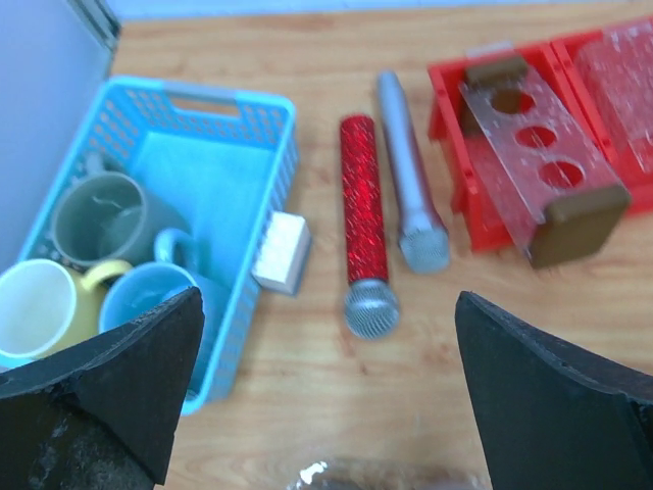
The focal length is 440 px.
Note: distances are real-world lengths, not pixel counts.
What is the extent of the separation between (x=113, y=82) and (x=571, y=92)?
45.0 centimetres

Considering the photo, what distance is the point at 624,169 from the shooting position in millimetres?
447

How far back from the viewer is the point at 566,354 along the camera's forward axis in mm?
92

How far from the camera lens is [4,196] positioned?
1.562 ft

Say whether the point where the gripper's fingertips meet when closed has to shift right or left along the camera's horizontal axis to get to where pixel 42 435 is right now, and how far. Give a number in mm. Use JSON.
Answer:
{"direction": "left", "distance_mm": 44}

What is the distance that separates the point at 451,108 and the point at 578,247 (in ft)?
0.540

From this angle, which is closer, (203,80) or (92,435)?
(92,435)

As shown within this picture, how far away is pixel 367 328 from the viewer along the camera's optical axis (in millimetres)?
390

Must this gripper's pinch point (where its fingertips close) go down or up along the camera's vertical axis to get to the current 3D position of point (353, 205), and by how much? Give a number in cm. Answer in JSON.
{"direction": "up", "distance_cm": 5.7}

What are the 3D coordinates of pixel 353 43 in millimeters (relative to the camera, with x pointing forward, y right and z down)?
(549, 34, -251)

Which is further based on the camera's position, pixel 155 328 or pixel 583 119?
pixel 583 119

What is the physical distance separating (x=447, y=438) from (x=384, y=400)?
0.206ft

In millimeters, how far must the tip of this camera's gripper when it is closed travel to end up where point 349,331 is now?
285

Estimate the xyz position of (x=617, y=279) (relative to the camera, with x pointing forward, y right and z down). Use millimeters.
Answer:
(412, 278, 33)

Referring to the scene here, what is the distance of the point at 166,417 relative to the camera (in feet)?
0.382

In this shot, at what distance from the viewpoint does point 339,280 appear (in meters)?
0.445

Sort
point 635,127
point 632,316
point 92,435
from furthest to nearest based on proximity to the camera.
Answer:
point 632,316 > point 635,127 > point 92,435

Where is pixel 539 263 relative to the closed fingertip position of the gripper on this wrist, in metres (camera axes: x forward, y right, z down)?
(0.225, 0.182, -0.003)

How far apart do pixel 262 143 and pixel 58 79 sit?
0.286m

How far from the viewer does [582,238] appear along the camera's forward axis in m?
0.347

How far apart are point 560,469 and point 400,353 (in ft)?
1.109

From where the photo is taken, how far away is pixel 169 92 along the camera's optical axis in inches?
17.76

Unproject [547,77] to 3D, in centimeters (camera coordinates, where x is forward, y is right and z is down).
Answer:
(41.8, 21.2, -16.1)

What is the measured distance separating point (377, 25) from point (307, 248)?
1.030 feet

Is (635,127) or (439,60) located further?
(439,60)

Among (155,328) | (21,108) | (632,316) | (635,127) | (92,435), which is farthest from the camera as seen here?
(21,108)

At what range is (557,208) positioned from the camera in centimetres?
32.0
